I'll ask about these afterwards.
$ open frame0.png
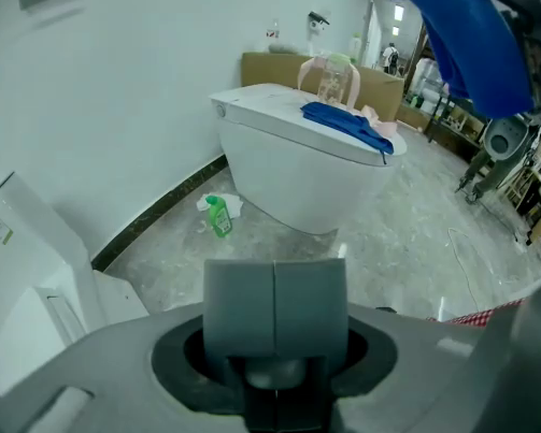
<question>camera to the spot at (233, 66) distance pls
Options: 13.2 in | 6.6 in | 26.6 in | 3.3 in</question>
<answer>26.6 in</answer>
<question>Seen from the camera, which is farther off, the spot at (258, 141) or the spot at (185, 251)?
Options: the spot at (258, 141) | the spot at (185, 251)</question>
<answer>the spot at (185, 251)</answer>
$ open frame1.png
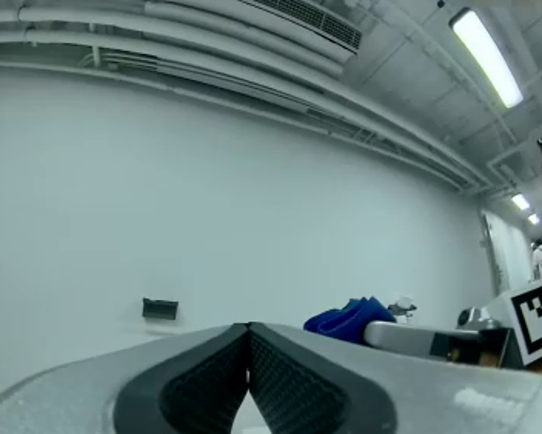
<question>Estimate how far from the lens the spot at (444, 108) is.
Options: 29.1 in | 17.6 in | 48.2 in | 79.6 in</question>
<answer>79.6 in</answer>
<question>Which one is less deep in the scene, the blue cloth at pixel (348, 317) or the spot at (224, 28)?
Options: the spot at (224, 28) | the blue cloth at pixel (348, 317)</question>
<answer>the blue cloth at pixel (348, 317)</answer>
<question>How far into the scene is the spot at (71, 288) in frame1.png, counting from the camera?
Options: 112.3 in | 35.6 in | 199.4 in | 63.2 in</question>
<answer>35.6 in</answer>
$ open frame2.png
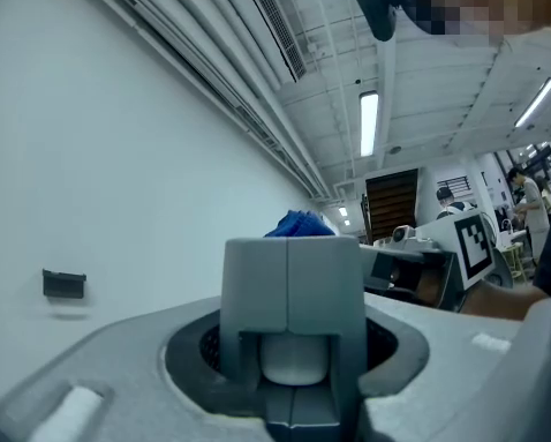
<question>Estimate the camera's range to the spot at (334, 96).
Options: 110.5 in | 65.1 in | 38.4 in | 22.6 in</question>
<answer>65.1 in</answer>
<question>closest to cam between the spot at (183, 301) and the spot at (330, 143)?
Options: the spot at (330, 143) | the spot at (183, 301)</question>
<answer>the spot at (183, 301)</answer>
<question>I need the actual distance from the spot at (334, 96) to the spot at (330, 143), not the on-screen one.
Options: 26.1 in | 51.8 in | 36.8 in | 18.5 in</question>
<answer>36.8 in</answer>
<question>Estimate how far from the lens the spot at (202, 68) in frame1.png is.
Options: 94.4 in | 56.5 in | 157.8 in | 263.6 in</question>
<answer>56.5 in</answer>
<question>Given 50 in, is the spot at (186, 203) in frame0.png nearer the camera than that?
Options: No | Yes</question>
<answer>Yes</answer>
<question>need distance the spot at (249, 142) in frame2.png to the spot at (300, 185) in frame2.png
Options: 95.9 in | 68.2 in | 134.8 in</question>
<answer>68.2 in</answer>
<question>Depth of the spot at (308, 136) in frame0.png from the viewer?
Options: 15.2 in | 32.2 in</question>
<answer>15.2 in</answer>
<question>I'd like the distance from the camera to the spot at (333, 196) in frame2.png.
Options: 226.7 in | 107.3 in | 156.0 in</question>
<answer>156.0 in</answer>
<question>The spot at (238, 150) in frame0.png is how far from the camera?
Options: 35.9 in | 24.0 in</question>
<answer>24.0 in</answer>
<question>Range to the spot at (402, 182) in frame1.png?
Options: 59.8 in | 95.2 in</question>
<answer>95.2 in</answer>
